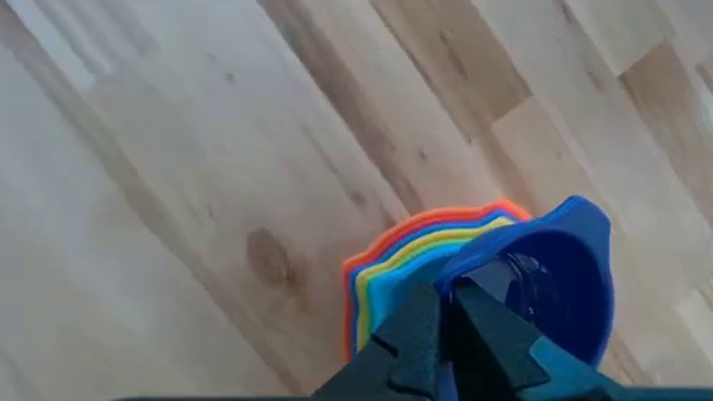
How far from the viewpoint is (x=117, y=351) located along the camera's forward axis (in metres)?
0.211

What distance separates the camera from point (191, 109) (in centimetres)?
21.9

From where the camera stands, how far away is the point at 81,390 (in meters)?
0.209

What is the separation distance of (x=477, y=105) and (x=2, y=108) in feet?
0.695

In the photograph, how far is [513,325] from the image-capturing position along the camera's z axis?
7.6 cm

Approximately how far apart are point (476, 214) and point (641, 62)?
5.98 inches

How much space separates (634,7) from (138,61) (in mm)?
249

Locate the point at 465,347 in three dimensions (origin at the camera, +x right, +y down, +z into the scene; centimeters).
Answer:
(1.9, 2.6, 8.1)

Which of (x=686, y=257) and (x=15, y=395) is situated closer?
(x=15, y=395)

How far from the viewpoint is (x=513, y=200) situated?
229 mm

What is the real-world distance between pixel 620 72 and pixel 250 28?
189 millimetres

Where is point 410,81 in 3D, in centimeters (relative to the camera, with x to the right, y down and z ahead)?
(2.7, -5.8, 22.7)

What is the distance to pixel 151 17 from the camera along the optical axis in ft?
0.719

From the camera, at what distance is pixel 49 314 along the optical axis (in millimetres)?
210

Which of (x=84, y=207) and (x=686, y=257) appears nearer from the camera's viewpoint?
(x=84, y=207)

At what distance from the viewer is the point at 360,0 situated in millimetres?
227
